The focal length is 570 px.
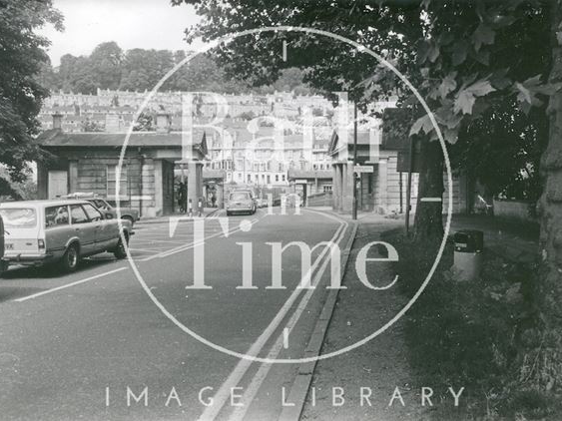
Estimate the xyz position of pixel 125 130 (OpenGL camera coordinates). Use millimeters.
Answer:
(-13407, 6918, -49435)

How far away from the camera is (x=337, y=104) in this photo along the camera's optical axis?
19960 mm

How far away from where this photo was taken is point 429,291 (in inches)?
310

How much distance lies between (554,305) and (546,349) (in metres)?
0.35

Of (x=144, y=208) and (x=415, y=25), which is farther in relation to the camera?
(x=144, y=208)

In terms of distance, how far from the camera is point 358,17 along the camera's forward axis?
6621mm

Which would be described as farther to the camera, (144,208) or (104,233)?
(144,208)

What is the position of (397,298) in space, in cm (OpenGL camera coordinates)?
(174, -131, -852)

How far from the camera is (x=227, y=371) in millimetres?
5498

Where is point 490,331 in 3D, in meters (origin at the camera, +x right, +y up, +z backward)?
(1.95, -1.13, -5.34)

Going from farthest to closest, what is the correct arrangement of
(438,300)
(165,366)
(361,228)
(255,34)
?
(361,228) > (255,34) > (438,300) > (165,366)

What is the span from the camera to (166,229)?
26.4m

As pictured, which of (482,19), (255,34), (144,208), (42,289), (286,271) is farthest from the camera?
(144,208)

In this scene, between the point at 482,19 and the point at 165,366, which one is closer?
the point at 482,19

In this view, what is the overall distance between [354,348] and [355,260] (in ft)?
24.8

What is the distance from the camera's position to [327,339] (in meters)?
6.66

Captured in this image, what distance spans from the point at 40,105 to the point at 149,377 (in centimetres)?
2842

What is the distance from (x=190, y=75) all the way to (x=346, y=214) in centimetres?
1448

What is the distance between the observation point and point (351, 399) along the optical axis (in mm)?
4712

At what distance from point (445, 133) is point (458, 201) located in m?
31.9

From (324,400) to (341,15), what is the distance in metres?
4.66

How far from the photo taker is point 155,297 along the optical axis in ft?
30.0

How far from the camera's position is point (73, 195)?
26198 millimetres
